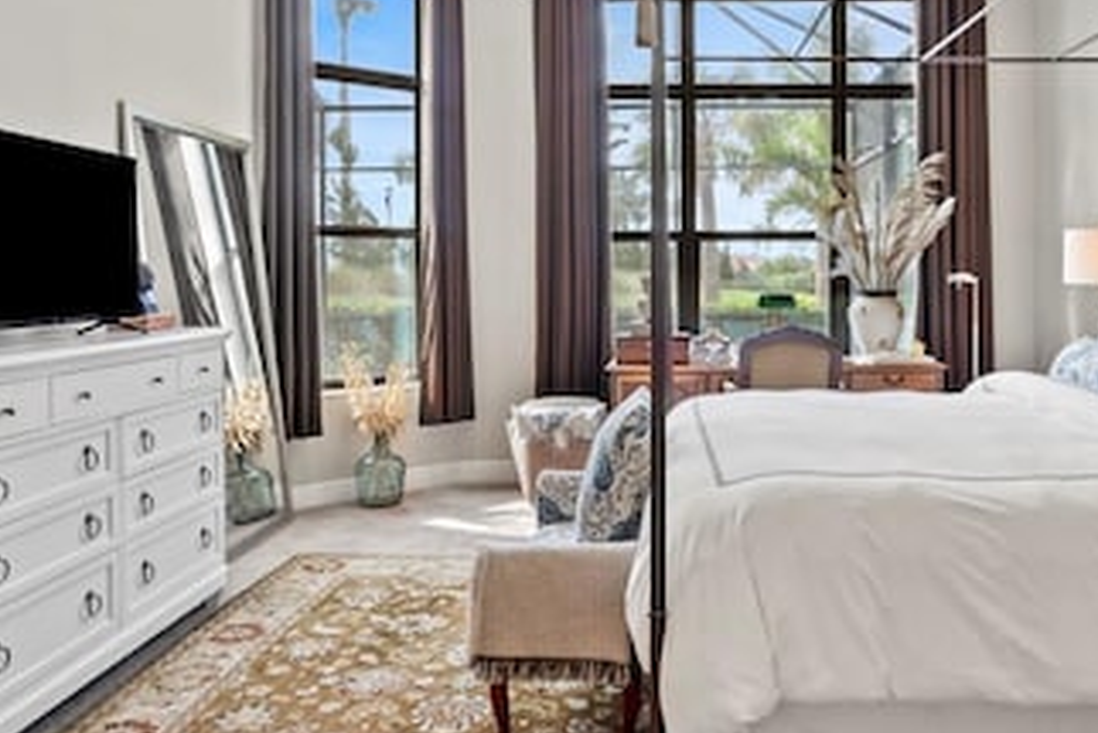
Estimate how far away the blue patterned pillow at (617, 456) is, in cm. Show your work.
Endpoints: (639, 388), (614, 542)
Actual size ≈ 37.2 cm
Size in the image = √((639 - 614)² + (542 - 388)²) = 156 px
Focal length ≈ 1070 px
Depth = focal length · actual size / size in the image = 1070 · 37.2 / 156 = 255.2 cm
